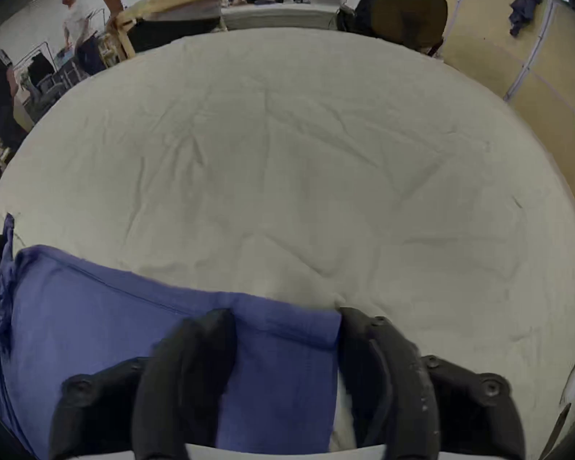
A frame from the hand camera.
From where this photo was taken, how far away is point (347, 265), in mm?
106
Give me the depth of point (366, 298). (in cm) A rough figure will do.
10
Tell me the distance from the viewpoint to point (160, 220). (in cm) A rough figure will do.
12
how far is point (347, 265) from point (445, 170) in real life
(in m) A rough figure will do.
0.13
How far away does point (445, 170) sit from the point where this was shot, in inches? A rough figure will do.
5
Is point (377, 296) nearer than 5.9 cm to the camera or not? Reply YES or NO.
NO
